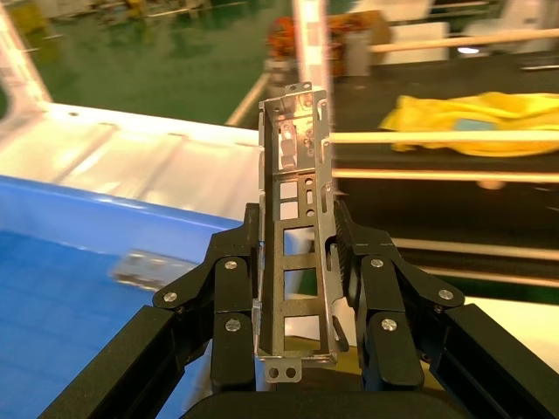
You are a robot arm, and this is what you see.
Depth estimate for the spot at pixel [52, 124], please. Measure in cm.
67.9 cm or so.
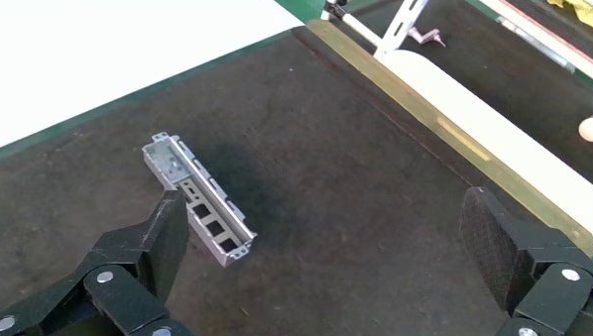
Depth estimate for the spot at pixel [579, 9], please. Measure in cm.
91.5 cm or so.
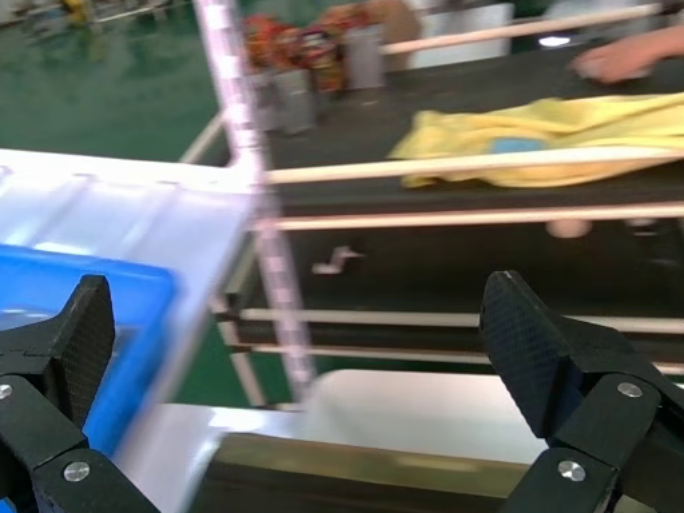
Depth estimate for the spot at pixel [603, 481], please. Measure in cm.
8.8 cm or so.
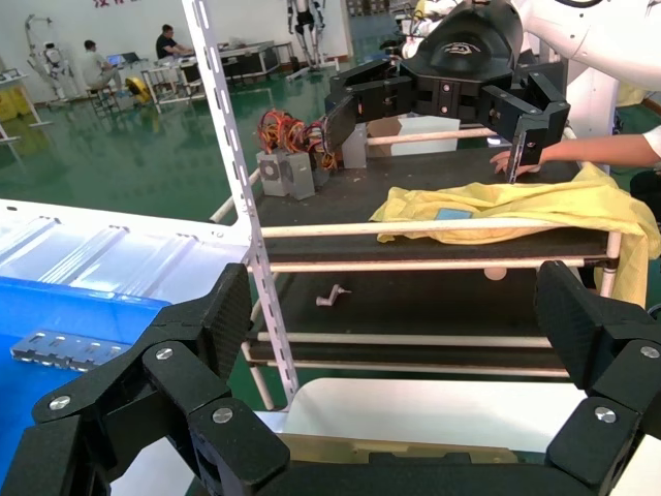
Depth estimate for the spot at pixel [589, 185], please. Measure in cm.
115.7 cm or so.
